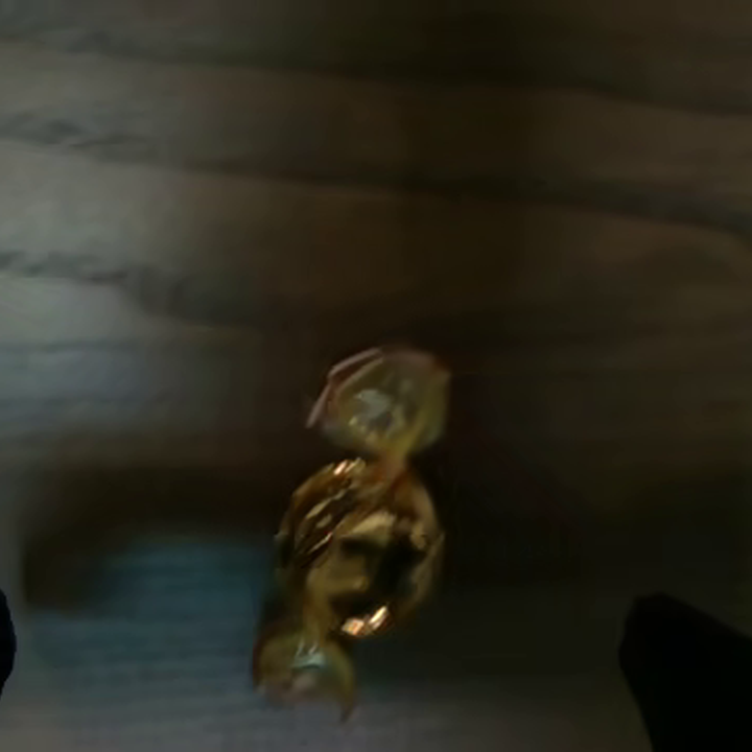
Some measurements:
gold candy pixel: (360, 523)
